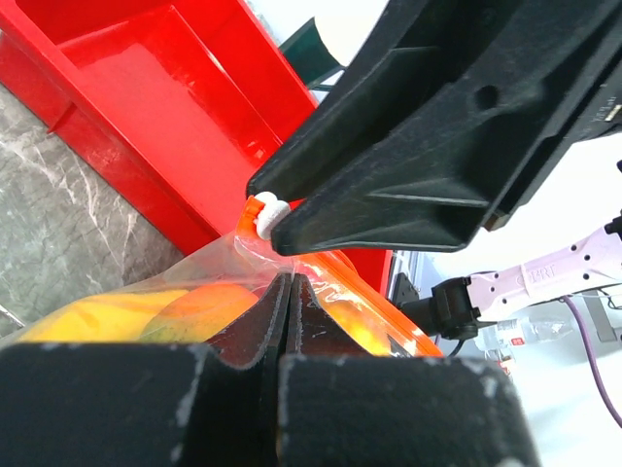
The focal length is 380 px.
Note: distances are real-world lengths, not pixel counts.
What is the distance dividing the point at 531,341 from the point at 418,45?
3.032ft

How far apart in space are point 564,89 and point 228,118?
42.8cm

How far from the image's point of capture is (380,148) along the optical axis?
11.9 cm

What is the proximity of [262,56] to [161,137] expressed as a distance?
0.183 metres

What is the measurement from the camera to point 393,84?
0.139 meters

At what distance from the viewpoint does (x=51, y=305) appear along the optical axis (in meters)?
0.262

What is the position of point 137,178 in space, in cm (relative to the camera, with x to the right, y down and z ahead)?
(-13.7, -4.6, 30.2)

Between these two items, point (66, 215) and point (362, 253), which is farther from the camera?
point (362, 253)

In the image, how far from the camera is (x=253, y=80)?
50.3 centimetres

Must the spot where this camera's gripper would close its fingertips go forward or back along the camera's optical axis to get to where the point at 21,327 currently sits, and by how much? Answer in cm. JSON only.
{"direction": "forward", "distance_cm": 9.6}

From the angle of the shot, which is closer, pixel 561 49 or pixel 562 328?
pixel 561 49

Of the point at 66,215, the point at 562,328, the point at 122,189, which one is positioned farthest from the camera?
the point at 562,328

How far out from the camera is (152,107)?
391 millimetres

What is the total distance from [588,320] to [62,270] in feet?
3.284

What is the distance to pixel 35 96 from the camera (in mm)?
280

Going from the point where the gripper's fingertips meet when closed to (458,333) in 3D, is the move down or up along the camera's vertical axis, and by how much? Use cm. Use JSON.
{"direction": "down", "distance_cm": 12.6}

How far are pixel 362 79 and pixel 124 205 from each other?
27.0cm

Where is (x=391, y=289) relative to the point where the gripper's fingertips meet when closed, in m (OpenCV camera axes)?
(0.149, 0.076, 0.519)

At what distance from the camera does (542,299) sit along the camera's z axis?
486 millimetres

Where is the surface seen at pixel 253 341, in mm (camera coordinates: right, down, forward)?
(-12, 22, 81)

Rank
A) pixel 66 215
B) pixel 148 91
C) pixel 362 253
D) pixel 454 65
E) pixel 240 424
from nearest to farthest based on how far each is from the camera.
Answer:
pixel 240 424, pixel 454 65, pixel 66 215, pixel 148 91, pixel 362 253

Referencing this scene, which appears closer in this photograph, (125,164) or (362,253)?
(125,164)

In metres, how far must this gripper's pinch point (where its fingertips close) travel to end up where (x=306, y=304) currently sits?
0.042

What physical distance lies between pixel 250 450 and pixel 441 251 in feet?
0.369

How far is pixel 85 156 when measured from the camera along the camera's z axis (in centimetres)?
30.9

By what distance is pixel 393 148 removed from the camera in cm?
11.8

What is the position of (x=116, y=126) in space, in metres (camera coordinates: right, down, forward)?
(-0.133, -0.075, 0.260)
